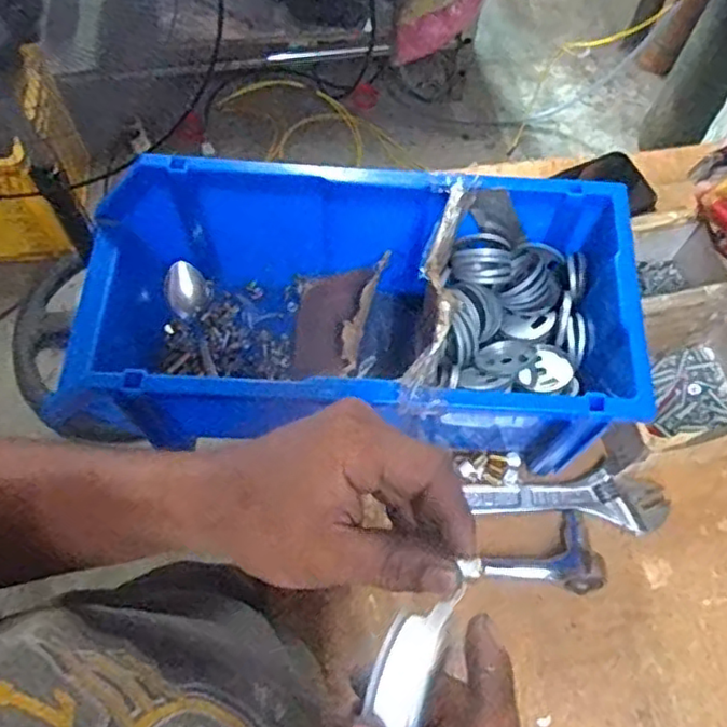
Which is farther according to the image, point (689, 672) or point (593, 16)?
point (593, 16)

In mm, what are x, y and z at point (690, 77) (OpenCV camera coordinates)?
(751, -657, 1539)

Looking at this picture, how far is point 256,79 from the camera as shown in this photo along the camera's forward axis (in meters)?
1.723

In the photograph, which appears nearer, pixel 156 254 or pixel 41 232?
pixel 156 254

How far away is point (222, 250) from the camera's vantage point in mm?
671

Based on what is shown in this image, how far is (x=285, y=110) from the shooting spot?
5.818 feet

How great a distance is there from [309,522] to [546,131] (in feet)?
5.806

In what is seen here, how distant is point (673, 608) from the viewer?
0.597 metres

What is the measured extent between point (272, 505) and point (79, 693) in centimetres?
9.6

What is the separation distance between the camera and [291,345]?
0.678 metres

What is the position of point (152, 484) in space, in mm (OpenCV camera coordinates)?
(-95, 54, 329)

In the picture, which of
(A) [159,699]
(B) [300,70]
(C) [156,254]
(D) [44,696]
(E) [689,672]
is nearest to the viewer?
(D) [44,696]

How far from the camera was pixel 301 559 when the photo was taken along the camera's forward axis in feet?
0.989

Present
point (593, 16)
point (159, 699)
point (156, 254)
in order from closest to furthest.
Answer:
point (159, 699), point (156, 254), point (593, 16)

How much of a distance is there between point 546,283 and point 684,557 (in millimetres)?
270

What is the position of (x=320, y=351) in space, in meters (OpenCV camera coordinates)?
(-0.038, -0.012, 0.636)

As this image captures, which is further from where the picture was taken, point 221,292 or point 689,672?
point 221,292

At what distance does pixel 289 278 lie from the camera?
698 millimetres

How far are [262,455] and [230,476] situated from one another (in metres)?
0.017

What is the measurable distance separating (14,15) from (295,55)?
40.27 inches

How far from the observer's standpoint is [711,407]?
0.658m

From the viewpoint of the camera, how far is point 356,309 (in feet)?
2.034

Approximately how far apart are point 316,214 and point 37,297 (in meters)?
1.139
